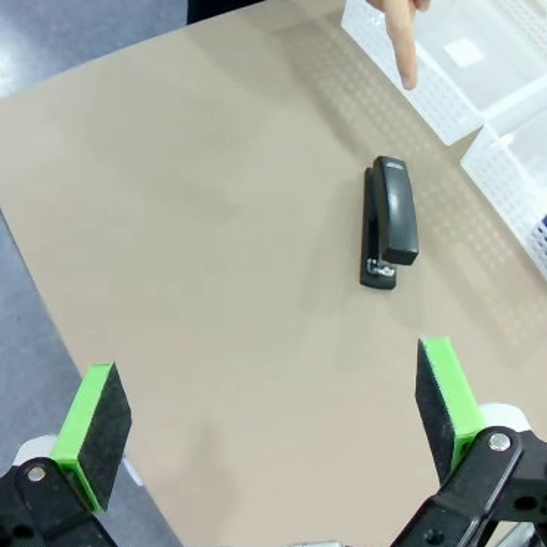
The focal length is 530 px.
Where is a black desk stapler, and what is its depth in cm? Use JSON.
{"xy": [389, 217], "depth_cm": 42.9}
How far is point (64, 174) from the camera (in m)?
0.466
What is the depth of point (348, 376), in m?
0.419
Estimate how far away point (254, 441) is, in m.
0.387
